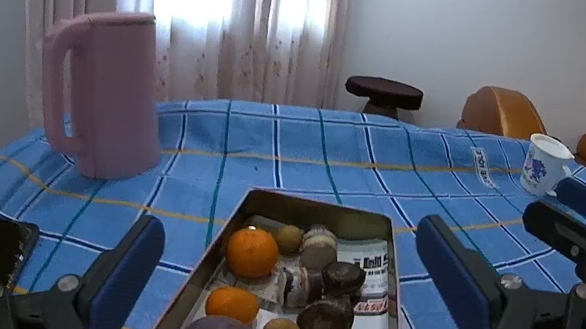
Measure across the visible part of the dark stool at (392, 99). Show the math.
Physical size ≈ 57.3 cm
Edge pixels: (345, 90), (421, 105)
Size in the image = √((421 - 345)² + (105 - 90)²) = 77 px
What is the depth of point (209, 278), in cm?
23.4
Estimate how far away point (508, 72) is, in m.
2.035
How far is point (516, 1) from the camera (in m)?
1.835
